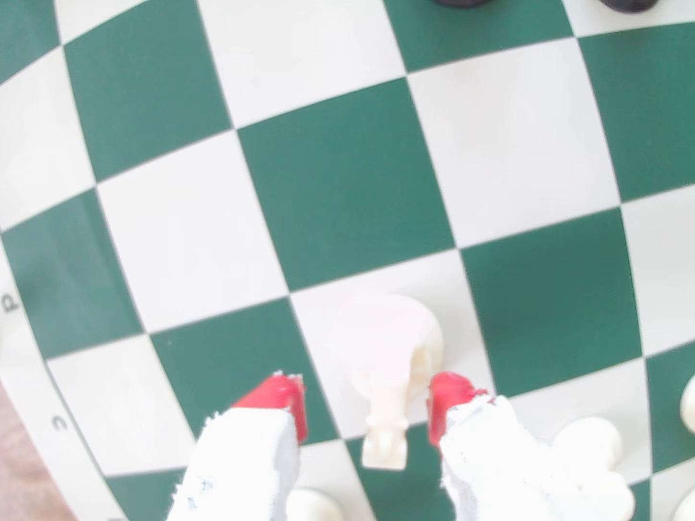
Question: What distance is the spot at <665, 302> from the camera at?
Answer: About 120 millimeters

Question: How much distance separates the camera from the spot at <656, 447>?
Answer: About 128 millimeters

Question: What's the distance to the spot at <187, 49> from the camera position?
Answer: About 118 millimeters

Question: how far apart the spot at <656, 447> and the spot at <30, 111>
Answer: About 182 millimeters

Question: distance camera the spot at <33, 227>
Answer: About 132 millimeters

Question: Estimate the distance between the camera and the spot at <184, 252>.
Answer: About 129 millimeters

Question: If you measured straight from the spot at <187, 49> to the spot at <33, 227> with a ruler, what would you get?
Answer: About 60 millimeters

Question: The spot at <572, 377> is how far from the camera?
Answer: About 126 millimeters

